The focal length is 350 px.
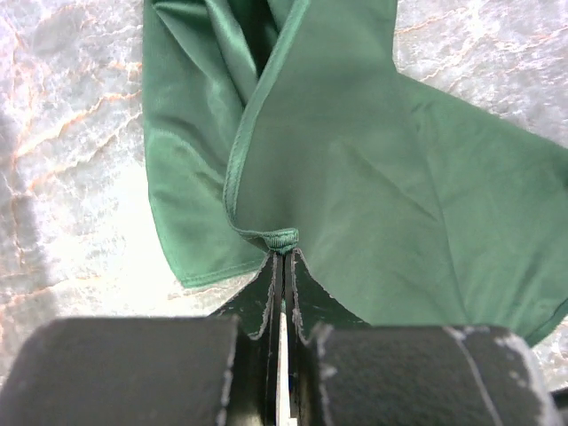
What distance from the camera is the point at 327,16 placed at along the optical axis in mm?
227

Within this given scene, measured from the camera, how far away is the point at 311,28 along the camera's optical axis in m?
0.23

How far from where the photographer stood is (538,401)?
0.03 meters

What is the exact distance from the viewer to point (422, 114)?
25.7 centimetres

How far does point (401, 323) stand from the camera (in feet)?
0.90

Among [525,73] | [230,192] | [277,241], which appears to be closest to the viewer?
[277,241]

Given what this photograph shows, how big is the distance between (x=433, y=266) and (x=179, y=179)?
0.690ft

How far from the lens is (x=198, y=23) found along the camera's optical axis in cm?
21.3

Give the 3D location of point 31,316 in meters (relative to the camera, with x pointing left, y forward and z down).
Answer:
(0.167, 0.223, 0.066)

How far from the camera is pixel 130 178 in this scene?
0.22m

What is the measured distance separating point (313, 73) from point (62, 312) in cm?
23.0

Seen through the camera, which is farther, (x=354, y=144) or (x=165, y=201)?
(x=354, y=144)

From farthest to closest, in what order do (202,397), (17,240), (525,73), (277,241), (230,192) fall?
(525,73), (17,240), (230,192), (277,241), (202,397)

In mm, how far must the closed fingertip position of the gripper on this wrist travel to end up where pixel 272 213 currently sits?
72

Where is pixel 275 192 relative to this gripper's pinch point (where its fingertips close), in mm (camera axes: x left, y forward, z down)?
(7, 74, -33)

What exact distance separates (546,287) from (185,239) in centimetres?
31.7

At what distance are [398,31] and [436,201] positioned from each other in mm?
131

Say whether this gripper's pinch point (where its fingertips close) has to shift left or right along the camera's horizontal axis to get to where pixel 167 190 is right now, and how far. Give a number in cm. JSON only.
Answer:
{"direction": "left", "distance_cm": 7.8}

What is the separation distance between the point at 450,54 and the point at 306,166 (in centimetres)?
14.0

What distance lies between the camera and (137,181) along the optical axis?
0.736ft

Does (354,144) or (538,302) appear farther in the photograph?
(538,302)

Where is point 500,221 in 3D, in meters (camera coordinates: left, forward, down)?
(-0.178, 0.291, 0.006)

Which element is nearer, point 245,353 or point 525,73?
point 245,353

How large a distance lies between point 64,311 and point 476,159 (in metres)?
0.32

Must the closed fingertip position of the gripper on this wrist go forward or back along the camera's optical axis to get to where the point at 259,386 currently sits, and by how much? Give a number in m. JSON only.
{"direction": "back", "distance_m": 0.094}

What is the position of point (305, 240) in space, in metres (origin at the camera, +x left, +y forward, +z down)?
(-0.012, 0.246, 0.019)

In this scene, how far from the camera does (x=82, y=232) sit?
222mm
